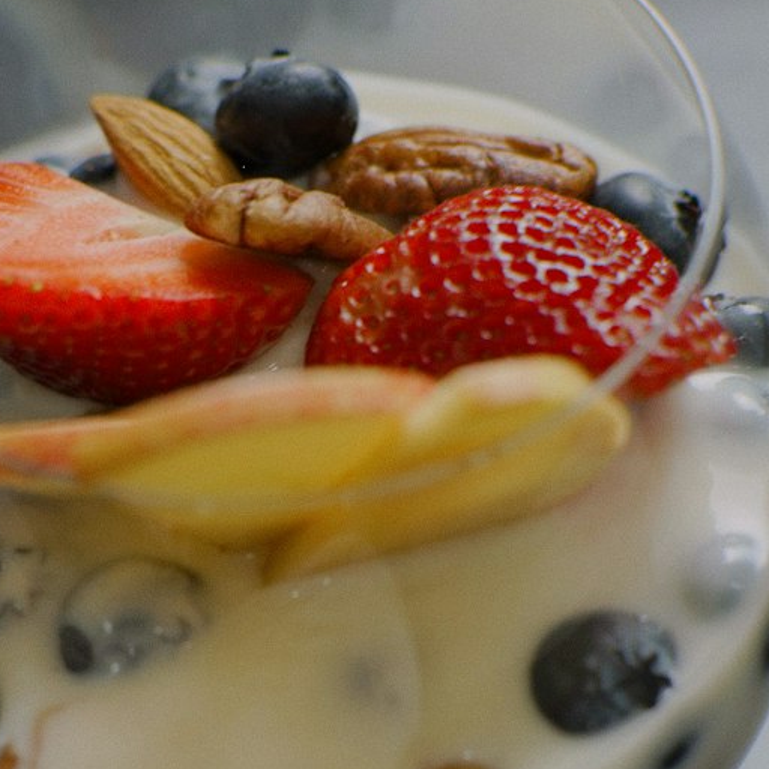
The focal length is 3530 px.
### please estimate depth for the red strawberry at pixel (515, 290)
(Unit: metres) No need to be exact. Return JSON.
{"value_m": 0.33}

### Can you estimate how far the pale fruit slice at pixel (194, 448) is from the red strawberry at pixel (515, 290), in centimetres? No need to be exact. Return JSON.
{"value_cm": 4}

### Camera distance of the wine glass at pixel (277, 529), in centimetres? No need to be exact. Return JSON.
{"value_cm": 31}

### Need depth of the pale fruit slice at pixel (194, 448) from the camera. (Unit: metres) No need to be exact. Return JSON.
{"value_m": 0.30}

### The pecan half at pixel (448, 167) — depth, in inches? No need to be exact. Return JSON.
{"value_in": 14}

